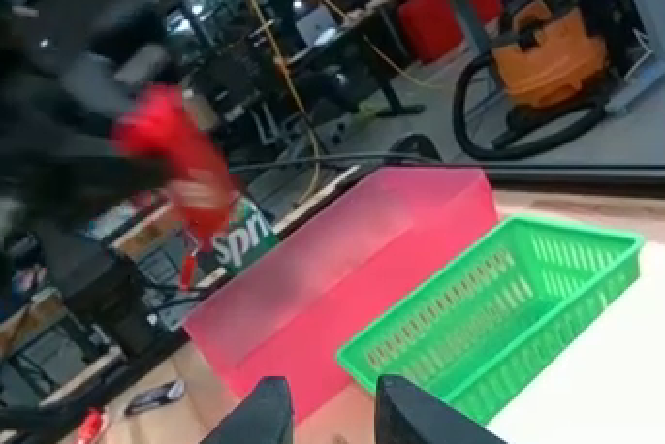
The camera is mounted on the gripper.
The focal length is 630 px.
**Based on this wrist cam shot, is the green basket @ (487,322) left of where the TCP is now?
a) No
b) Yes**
a) No

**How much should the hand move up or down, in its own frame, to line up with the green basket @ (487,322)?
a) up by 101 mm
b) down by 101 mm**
b) down by 101 mm

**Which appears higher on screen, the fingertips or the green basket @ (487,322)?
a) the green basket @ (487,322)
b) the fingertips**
a) the green basket @ (487,322)

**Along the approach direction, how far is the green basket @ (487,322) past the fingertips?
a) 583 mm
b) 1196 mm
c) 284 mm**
c) 284 mm

